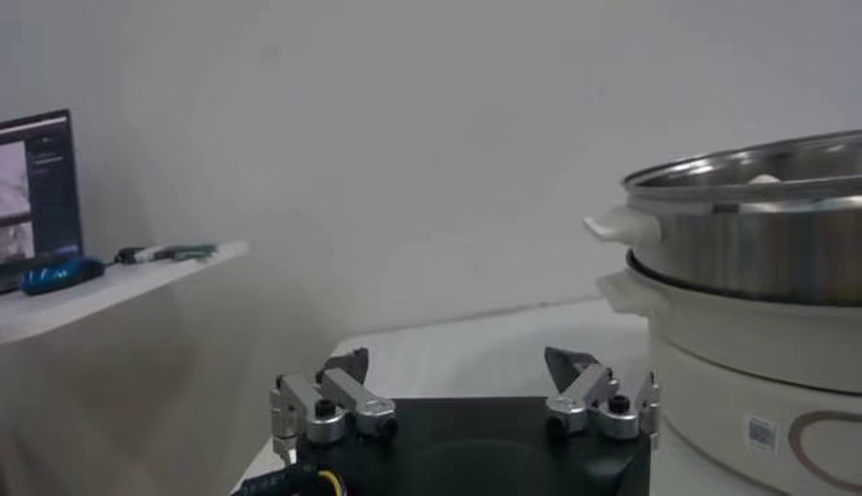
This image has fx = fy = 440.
I'd like to know the width of the white handle located at x=626, y=227. Answer in meters.
0.056 m
